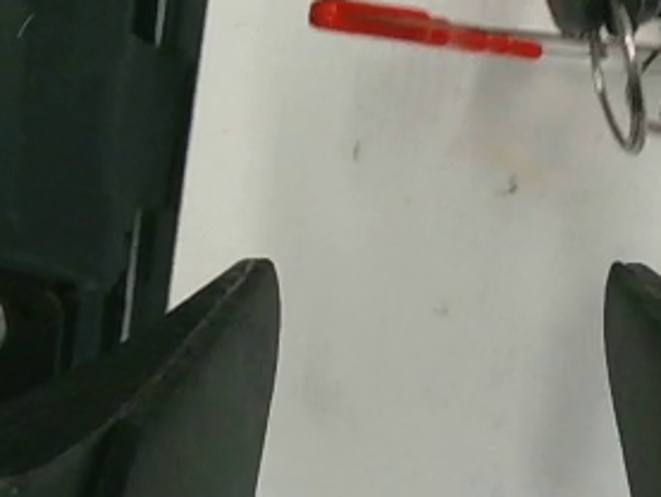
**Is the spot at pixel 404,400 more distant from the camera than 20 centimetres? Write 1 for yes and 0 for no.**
1

